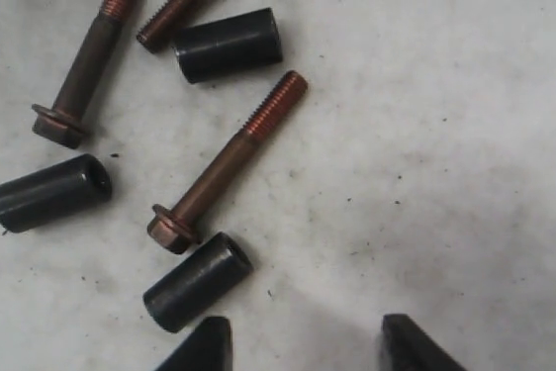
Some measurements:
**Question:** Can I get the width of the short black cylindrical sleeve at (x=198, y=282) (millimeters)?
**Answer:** Maybe 17 mm.

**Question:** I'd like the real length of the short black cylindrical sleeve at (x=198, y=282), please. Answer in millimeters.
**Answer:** My estimate is 37 mm.

